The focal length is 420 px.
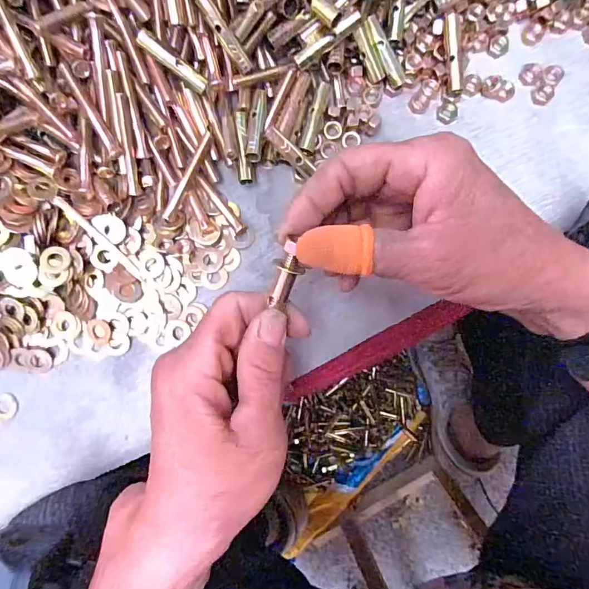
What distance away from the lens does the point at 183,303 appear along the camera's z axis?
26.2 cm

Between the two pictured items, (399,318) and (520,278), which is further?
(399,318)

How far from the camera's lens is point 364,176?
188 mm

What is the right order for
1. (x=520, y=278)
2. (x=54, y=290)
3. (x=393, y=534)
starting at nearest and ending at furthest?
(x=520, y=278) → (x=54, y=290) → (x=393, y=534)

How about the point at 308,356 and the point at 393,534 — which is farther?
the point at 393,534

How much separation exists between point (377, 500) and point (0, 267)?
63.0 cm

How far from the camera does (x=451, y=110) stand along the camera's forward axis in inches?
10.68

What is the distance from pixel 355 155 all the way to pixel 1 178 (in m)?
0.209

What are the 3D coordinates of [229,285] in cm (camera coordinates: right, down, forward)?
(-4.1, -0.5, 26.4)

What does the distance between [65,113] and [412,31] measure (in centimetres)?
22.0

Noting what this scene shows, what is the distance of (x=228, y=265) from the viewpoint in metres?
0.265

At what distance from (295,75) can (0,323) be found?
235mm

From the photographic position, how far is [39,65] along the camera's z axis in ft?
0.788

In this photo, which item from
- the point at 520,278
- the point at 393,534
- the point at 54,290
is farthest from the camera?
the point at 393,534

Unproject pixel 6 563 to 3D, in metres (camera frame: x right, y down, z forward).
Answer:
(-0.120, 0.112, 0.176)

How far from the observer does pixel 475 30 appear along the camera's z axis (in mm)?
273

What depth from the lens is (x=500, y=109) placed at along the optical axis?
276 mm

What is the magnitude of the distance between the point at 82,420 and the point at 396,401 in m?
0.511

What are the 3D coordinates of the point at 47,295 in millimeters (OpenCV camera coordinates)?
(-150, 1, 255)

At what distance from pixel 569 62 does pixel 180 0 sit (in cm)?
24.6

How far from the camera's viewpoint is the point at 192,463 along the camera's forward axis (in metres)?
0.174

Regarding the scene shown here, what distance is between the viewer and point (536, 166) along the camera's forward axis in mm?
272

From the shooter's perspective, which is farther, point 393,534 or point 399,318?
point 393,534
